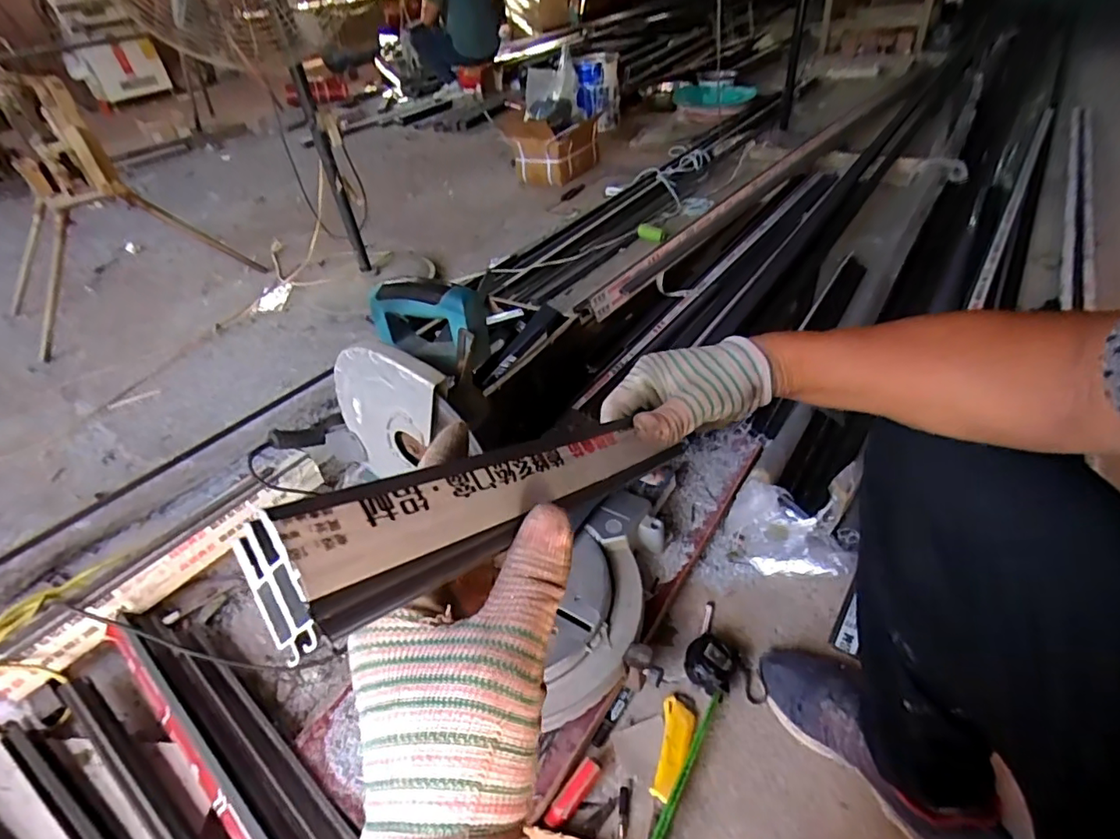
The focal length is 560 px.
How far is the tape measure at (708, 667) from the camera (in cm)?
76.2
